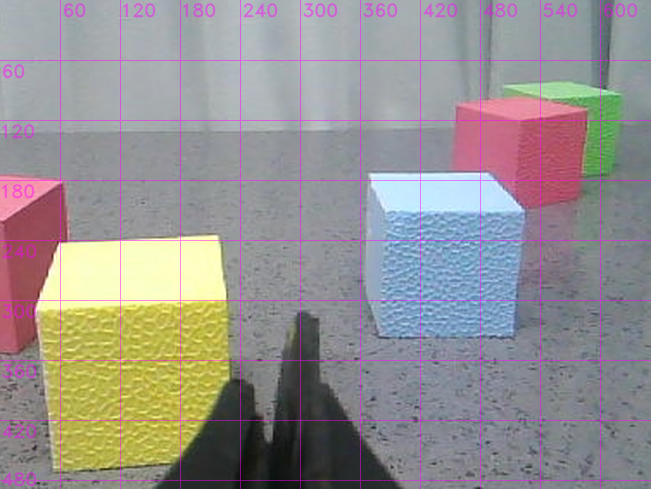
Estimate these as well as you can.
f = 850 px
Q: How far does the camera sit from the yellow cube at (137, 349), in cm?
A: Estimated at 26.8 cm.
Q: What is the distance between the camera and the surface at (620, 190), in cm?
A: The depth is 59.4 cm.
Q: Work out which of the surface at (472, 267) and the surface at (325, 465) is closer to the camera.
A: The surface at (325, 465).
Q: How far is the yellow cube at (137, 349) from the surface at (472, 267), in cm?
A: About 16.1 cm apart.
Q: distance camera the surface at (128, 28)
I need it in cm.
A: Close to 73.5 cm.
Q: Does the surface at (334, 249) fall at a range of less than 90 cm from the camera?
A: Yes
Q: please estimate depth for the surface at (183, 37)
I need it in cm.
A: The camera is 74.2 cm from the surface at (183, 37).
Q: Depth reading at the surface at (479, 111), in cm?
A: I'd say 56.0 cm.
